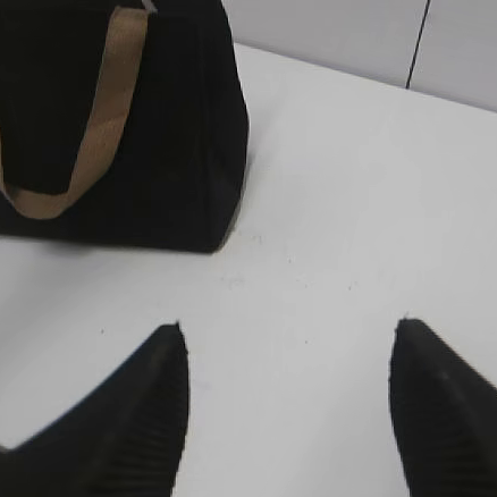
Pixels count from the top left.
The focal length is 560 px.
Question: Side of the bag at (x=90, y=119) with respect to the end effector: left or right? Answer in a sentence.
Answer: In this image, the bag at (x=90, y=119) sits on the gripper's left.

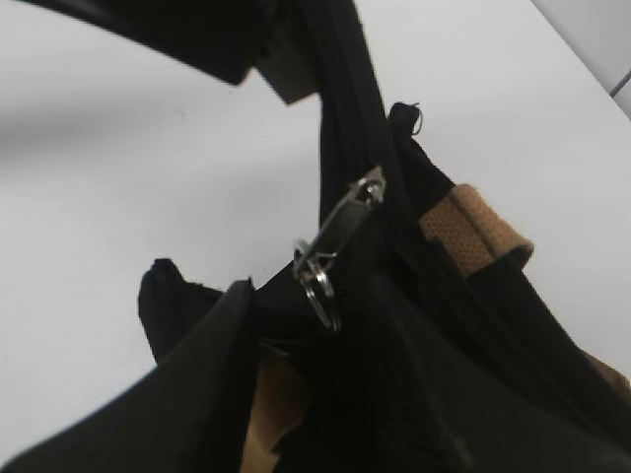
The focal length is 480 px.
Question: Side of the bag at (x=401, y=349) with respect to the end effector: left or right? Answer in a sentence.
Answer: In this image, the bag at (x=401, y=349) sits on the gripper's right.

